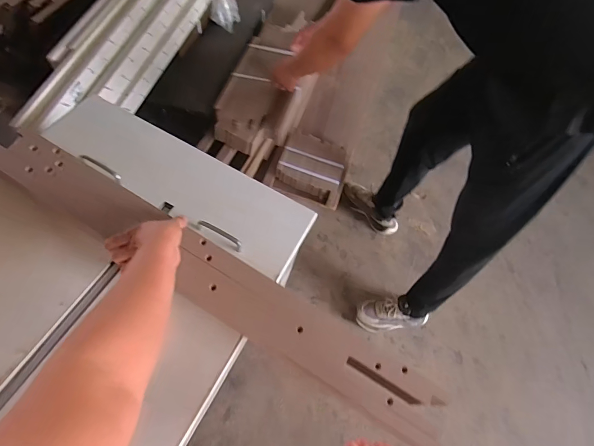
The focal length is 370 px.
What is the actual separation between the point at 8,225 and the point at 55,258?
103 millimetres

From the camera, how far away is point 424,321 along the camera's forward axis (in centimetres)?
151.5

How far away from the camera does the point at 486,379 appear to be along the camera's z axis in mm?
1487

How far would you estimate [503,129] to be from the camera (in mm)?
895

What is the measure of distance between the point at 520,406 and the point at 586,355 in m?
0.547

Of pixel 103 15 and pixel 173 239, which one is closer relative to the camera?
pixel 173 239

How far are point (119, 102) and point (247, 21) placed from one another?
1.047 metres

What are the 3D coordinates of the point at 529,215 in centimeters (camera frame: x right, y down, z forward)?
(63.9, -1.9, 100.2)

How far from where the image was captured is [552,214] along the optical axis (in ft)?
6.544

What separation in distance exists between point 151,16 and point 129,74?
11.87 inches

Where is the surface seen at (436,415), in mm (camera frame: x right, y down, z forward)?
(515, 711, 1350)

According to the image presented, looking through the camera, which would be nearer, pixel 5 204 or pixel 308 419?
pixel 5 204

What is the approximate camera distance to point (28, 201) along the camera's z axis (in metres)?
0.650

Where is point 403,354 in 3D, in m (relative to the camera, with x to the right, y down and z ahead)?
(0.419, 0.516, 1.435)

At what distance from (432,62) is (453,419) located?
2227 millimetres

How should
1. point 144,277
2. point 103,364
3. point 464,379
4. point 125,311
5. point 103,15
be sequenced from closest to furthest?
1. point 103,364
2. point 125,311
3. point 144,277
4. point 103,15
5. point 464,379

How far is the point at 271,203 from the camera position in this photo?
0.802 metres

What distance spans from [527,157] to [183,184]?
794 mm

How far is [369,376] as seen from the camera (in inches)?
22.54

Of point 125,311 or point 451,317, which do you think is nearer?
point 125,311

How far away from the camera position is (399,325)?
1.451m

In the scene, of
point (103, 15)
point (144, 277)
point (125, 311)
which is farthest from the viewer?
point (103, 15)

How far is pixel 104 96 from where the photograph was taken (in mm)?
1188
